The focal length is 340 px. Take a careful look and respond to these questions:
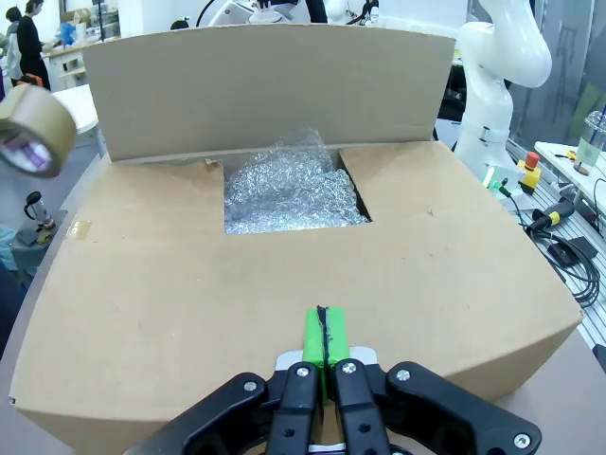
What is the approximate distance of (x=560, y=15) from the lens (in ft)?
6.694

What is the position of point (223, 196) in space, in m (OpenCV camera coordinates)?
(-0.061, -0.028, 0.263)

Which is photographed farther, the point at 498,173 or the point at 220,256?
the point at 498,173

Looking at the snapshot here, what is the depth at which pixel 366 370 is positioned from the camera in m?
0.110

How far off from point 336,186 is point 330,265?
0.342 feet

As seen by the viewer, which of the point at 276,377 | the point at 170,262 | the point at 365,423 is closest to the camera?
the point at 365,423

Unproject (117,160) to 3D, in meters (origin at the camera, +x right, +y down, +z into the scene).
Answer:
(-0.187, -0.073, 0.310)

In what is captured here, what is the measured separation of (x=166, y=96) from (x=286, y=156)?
127 millimetres

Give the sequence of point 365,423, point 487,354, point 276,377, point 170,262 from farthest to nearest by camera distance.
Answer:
point 170,262 → point 487,354 → point 276,377 → point 365,423

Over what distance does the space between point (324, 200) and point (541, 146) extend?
3.250 feet

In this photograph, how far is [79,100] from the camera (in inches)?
35.68

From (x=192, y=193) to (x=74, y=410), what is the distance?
18.6 centimetres

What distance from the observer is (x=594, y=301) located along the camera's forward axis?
0.450 meters

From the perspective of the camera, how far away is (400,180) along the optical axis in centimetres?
28.8

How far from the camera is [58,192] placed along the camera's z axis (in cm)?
201.7

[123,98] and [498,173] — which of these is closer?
[123,98]

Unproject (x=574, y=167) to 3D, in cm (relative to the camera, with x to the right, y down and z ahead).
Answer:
(81.3, -19.3, 77.6)

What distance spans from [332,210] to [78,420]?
0.220 meters

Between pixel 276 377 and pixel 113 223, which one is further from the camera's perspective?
pixel 113 223

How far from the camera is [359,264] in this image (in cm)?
20.6

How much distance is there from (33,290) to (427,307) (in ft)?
1.274

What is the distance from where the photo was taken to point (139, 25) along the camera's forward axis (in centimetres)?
279.0

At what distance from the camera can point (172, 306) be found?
0.175 meters
